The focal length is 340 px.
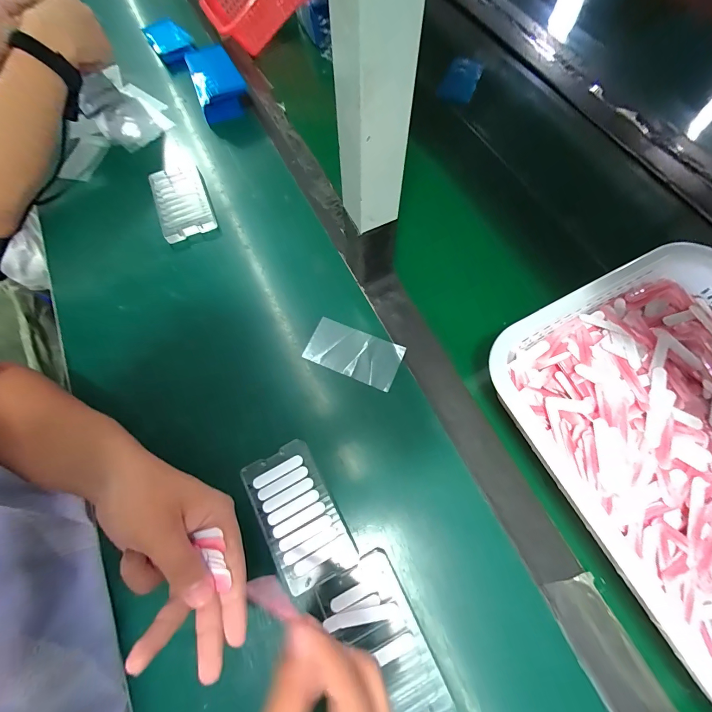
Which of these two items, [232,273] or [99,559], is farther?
[232,273]

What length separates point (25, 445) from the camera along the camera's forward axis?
0.270m

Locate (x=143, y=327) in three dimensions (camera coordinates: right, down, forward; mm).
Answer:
(-255, -34, 405)

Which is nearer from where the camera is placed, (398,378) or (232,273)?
(398,378)

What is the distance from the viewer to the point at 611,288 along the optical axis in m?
0.318

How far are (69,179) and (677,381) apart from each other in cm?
78.0

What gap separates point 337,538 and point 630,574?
23.7 cm

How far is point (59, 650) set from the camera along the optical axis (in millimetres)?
239

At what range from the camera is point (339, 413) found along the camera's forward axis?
36.5 cm

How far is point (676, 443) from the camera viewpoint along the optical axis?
278mm

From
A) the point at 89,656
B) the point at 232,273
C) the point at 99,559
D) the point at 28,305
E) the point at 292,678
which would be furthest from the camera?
the point at 28,305

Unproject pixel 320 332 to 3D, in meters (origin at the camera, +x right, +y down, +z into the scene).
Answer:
(-0.041, -0.028, 0.390)

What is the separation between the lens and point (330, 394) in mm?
373

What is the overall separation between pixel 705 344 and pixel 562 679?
32.0 centimetres

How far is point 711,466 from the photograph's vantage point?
0.276 metres

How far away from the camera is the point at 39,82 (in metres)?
0.422

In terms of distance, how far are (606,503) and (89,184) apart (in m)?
0.722

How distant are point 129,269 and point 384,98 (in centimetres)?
37.6

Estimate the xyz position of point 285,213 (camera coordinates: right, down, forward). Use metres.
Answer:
(-0.096, -0.193, 0.458)

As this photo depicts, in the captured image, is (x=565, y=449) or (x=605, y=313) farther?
(x=605, y=313)

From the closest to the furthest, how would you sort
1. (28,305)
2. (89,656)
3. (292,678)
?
(292,678) → (89,656) → (28,305)

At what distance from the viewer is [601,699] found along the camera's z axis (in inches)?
10.30

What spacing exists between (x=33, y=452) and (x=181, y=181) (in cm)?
37.3
